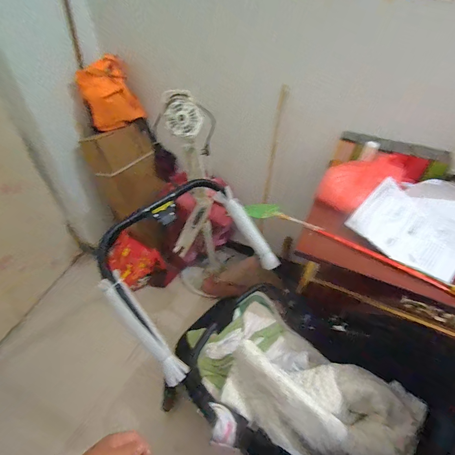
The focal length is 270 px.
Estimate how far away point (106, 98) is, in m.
1.176
